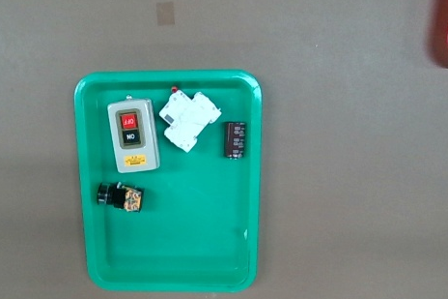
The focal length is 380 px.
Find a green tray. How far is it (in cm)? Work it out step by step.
Position in the image: (93, 248)
Opposite edges: (168, 71), (168, 291)
Span in the image = 291 − 71 = 220 px
Actual span ≈ 33.5 cm
Depth = focal length × actual span / span in the image = 380 × 33.5 / 220 = 57.9 cm
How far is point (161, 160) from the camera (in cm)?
56.8
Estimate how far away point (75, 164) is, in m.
0.578
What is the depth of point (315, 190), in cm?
56.8
